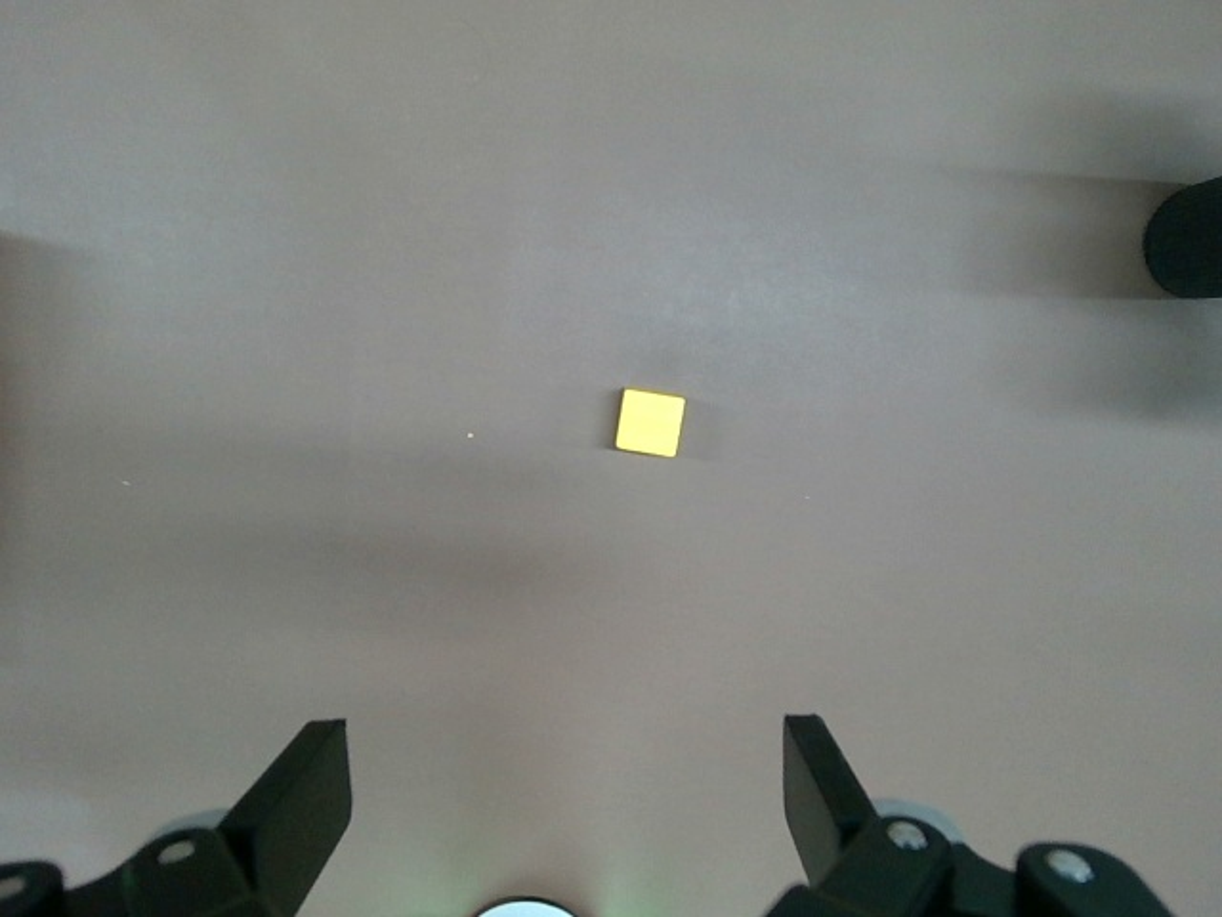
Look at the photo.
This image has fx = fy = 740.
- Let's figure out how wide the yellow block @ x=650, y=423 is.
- Probably around 5.5 centimeters.
